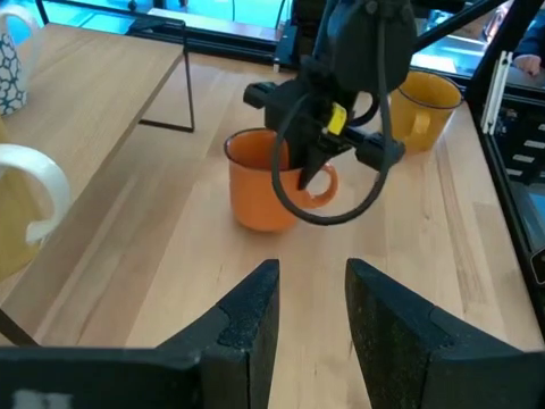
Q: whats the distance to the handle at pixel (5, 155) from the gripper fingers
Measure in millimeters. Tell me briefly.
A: About 189 mm straight-line.
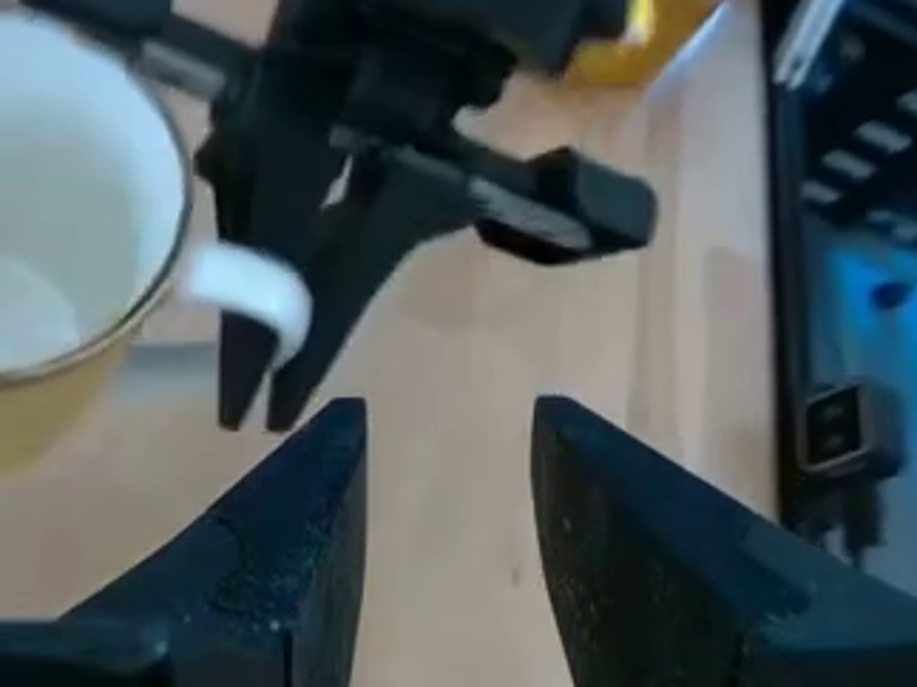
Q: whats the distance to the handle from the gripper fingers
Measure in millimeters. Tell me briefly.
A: About 119 mm straight-line.
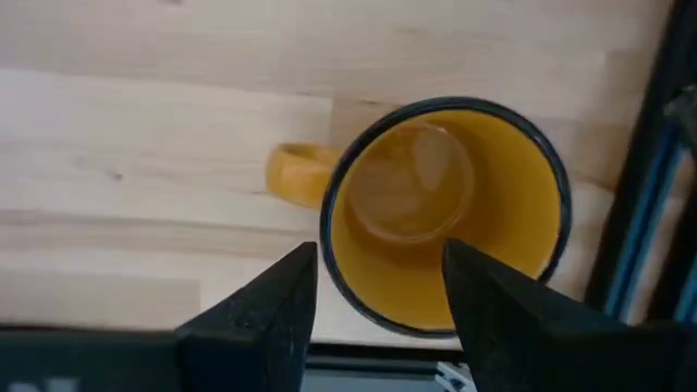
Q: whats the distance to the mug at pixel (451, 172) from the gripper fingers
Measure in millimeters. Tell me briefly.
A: About 142 mm straight-line.
